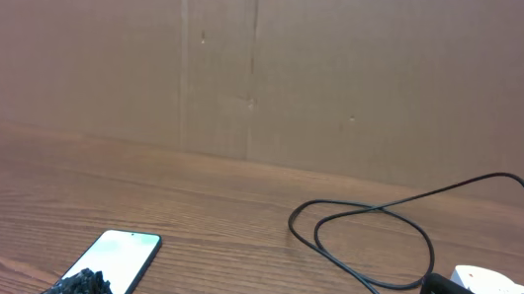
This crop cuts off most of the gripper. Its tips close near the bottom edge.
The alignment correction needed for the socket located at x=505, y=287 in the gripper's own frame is 22.4 centimeters to the right and 15.2 centimeters down.
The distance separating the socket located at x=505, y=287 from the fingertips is 31.2 centimeters.
